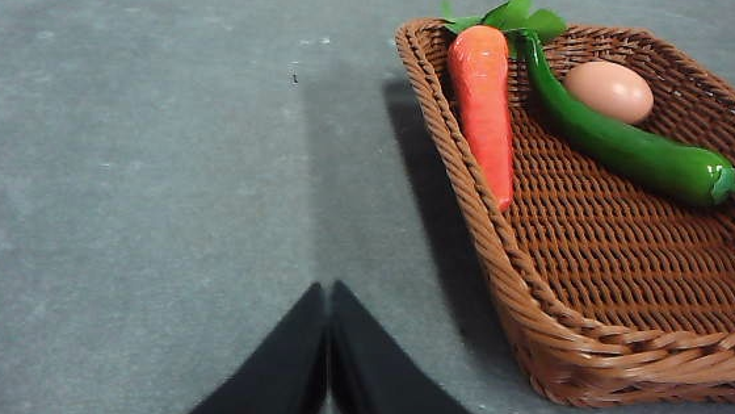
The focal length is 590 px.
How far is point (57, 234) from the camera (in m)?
0.311
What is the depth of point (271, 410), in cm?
7.6
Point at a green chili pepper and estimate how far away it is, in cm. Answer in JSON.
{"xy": [614, 139], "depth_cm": 36.1}
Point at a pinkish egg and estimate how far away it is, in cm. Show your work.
Position in the image: (608, 92)
Endpoints: (572, 69), (651, 109)
Apparent span = √((651 - 572)² + (109 - 69)²) = 89 px
Real span ≈ 5.7 cm
Depth = focal length × real span / apparent span = 590 × 5.7 / 89 = 37.8 cm
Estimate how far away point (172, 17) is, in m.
0.580
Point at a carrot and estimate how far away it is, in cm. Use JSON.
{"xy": [482, 109], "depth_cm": 35.1}
